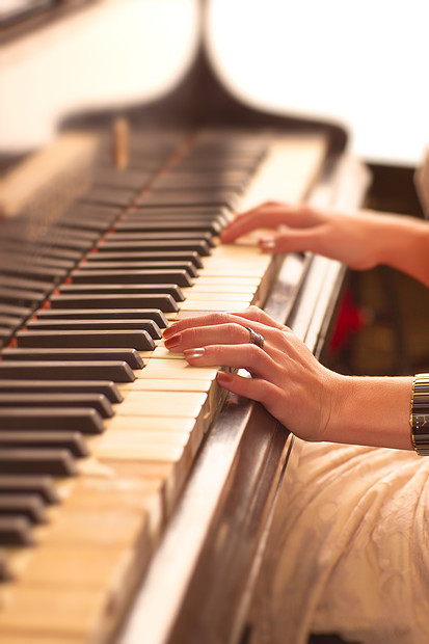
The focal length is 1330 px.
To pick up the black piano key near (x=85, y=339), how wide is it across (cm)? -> About 1 cm.
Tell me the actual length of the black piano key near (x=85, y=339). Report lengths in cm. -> About 9 cm.
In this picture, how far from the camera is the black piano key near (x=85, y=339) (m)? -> About 0.86 m.
